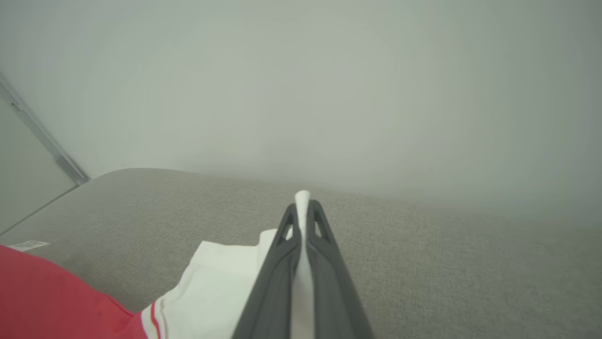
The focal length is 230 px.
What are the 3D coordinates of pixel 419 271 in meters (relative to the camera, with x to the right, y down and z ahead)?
(0.100, 0.071, 0.195)

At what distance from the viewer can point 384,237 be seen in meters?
0.236

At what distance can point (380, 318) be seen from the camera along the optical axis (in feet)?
0.552

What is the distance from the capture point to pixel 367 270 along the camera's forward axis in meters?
0.206

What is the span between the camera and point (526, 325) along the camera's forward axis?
0.143m

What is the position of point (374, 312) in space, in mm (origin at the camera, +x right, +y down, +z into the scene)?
(55, 94, 173)

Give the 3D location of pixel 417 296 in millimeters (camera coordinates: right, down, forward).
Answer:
(89, 84, 176)

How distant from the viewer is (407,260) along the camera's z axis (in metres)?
0.206

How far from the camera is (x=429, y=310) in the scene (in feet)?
0.544

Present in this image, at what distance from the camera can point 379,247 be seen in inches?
8.88

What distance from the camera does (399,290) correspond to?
183 millimetres

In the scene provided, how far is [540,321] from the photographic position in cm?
14.2

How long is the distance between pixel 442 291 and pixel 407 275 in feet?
0.087
